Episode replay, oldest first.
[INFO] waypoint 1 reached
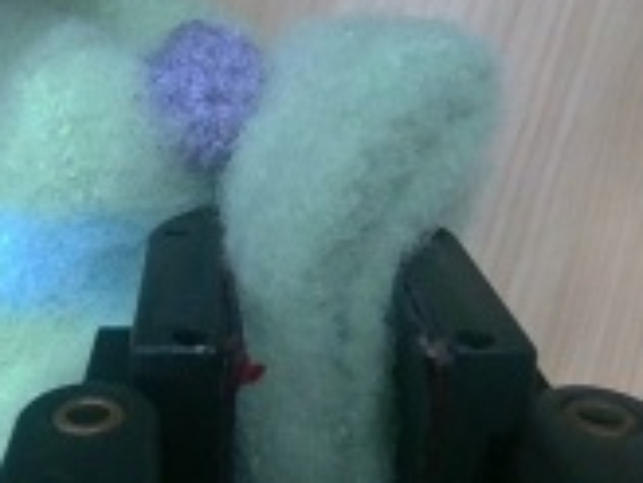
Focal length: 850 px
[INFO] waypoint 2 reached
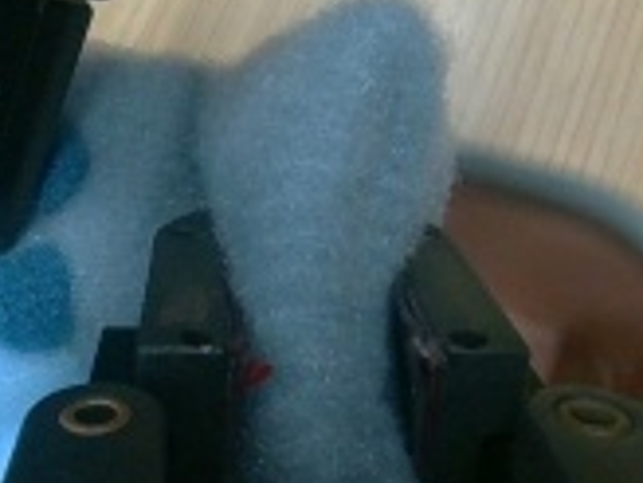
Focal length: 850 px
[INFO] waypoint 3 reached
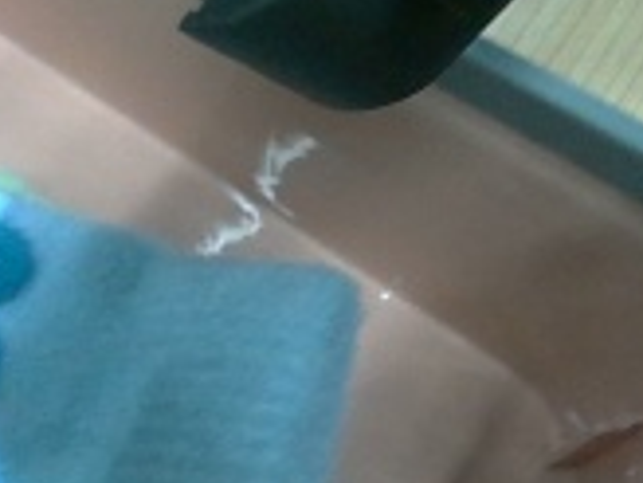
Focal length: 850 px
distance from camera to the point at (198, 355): 5.0 in
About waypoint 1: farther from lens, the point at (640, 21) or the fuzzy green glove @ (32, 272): The point at (640, 21)
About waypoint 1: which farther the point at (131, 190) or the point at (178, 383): The point at (131, 190)
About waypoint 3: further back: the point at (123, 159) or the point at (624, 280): The point at (123, 159)
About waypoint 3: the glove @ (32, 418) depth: 5.0 in
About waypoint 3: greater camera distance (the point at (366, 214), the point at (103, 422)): The point at (366, 214)
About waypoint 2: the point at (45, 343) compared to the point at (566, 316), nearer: The point at (45, 343)
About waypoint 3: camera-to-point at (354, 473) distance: 7.4 in
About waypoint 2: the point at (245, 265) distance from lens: 3.5 in
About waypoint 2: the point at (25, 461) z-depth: 2.4 in
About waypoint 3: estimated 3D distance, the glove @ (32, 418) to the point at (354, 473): 3.3 in
